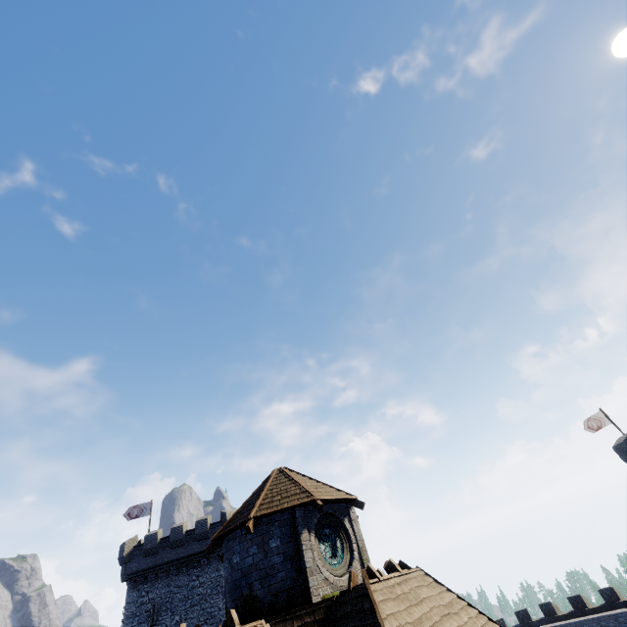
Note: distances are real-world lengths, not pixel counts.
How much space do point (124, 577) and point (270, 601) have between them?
102 feet

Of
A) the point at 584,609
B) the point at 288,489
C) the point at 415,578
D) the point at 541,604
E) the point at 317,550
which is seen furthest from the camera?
the point at 541,604

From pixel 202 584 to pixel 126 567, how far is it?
7.75m

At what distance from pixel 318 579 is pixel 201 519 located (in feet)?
93.4

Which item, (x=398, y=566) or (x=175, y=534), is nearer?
(x=398, y=566)

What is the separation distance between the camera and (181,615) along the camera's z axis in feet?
94.3

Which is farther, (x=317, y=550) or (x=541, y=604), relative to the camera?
(x=541, y=604)

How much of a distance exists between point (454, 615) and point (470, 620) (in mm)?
627

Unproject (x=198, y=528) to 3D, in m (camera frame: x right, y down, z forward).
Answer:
(-11.90, 22.23, 32.41)

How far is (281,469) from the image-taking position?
14.7m

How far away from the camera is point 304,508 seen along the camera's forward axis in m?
11.9

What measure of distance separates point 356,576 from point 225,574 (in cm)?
513

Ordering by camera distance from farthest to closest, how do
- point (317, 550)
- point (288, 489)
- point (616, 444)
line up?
point (616, 444) > point (288, 489) > point (317, 550)

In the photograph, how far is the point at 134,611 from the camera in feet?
95.2

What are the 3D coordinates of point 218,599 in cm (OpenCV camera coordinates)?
(-888, 2682, 2944)

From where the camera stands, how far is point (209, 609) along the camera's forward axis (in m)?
29.0

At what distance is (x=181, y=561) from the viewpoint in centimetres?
3108

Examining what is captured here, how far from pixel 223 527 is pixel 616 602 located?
4030 centimetres

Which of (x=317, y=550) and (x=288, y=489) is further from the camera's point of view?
(x=288, y=489)

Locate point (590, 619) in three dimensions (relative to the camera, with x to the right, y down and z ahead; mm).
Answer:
(24208, 26779, 27422)

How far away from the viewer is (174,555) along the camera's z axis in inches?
1234

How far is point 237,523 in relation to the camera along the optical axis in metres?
11.6

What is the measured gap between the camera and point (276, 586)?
10203mm
